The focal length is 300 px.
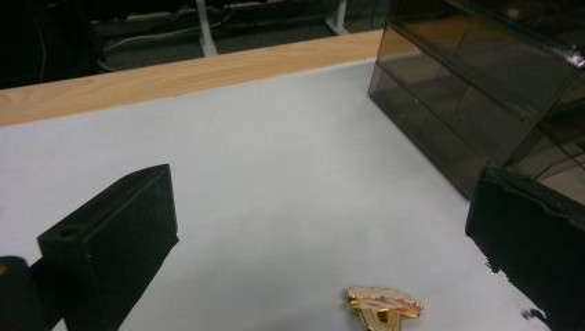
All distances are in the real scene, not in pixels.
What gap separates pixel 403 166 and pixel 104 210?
202mm

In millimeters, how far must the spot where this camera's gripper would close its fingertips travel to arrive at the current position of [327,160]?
113

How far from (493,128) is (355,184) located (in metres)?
0.09

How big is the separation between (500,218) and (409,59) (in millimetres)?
170

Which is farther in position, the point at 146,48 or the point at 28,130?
the point at 146,48

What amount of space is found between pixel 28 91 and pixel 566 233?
418 millimetres

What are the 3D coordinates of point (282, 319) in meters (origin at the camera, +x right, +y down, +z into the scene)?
(-0.005, 0.078, 0.152)

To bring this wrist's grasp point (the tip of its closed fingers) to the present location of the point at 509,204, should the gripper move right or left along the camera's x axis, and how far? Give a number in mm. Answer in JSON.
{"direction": "right", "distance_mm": 45}

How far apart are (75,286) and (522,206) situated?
0.10 meters

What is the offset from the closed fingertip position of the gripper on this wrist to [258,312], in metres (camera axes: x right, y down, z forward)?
(-0.027, 0.068, 0.040)

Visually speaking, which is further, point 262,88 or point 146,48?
point 146,48

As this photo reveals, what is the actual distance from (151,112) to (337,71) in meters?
0.18

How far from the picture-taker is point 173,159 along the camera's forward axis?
0.22 meters

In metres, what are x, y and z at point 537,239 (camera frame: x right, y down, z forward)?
(0.056, 0.017, 0.068)

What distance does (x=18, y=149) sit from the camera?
226 millimetres

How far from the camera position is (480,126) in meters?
0.18

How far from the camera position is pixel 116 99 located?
0.30 meters

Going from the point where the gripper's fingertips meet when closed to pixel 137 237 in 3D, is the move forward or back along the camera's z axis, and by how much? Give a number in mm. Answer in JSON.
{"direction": "back", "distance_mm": 43}

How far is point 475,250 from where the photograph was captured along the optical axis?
0.18 meters

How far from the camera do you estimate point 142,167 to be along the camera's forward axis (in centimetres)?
21.7

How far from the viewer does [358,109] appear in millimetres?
267

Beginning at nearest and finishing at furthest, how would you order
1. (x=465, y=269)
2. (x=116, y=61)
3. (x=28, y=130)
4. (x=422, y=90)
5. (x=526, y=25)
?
(x=526, y=25) < (x=465, y=269) < (x=422, y=90) < (x=28, y=130) < (x=116, y=61)

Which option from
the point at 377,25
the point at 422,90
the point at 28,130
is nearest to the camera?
the point at 422,90

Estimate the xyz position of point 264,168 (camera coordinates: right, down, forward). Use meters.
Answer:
(-0.021, 0.002, 0.219)

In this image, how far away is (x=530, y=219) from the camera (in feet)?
0.23

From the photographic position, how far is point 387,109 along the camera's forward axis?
0.851 ft

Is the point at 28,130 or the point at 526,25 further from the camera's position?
the point at 28,130
